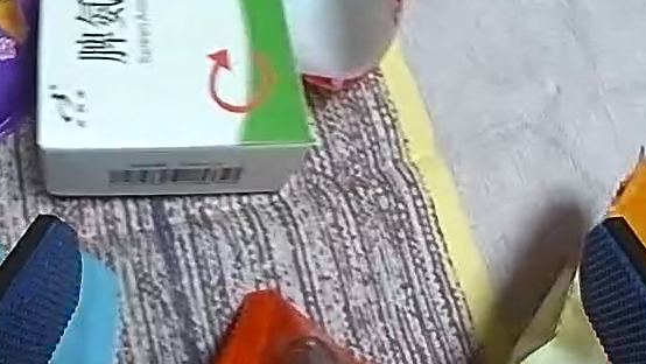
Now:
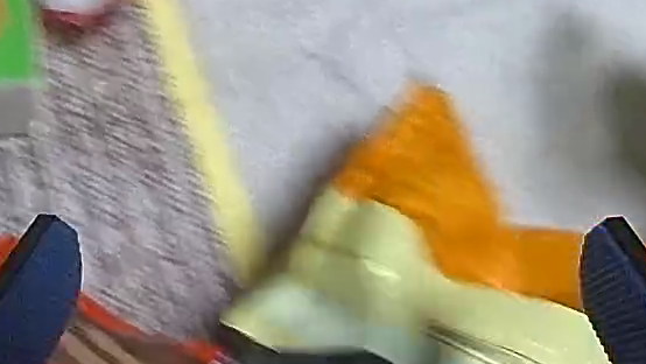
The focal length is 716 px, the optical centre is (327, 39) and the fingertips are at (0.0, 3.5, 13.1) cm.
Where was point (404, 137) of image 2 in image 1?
[626, 202]
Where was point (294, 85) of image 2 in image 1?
[516, 153]
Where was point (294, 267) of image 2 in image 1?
[560, 325]
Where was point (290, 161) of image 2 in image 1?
[517, 223]
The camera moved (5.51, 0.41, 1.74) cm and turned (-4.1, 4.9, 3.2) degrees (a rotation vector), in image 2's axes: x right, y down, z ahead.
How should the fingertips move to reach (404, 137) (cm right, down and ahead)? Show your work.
Match in image 1: (626, 202)
Lens distortion: too large to triangulate
Estimated depth ≈ 17.7 cm
Right of the camera = (x - centre x) × depth / focal length = (404 - 327) × 17.7 / 716 = 1.9 cm
Down from the camera = (y - centre y) × depth / focal length = (137 - 39) × 17.7 / 716 = 2.4 cm
Offset = (right, down, depth) - fingertips = (1.9, 2.4, 17.7) - (0.0, 3.5, 13.1) = (1.9, -1.1, 4.6) cm
Between the fingers? no
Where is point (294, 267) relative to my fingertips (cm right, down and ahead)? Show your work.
Match in image 1: (560, 325)
Lens distortion: too large to triangulate
Estimated depth ≈ 15.5 cm
Right of the camera ≈ -0.7 cm
Down from the camera ≈ 5.1 cm
Offset = (right, down, depth) - fingertips = (-0.7, 5.1, 15.5) - (0.0, 3.5, 13.1) = (-0.7, 1.6, 2.4) cm
Between the fingers? no
